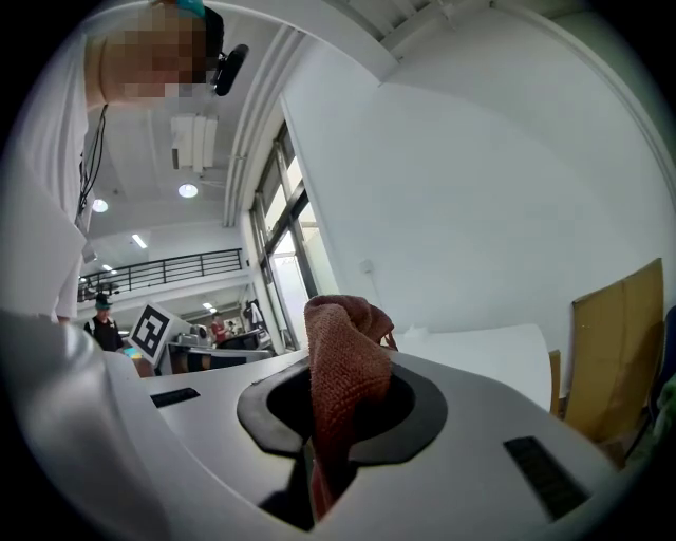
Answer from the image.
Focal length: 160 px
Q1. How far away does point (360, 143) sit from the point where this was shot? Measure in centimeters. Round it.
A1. 97 centimeters

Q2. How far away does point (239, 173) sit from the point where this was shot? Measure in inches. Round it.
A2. 134 inches

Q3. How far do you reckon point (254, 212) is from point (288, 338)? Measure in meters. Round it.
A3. 3.89 meters

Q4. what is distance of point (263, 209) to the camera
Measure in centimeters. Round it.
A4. 379 centimeters

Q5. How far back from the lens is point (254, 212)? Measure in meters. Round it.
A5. 4.53 meters

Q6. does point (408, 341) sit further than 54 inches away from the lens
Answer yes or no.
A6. no

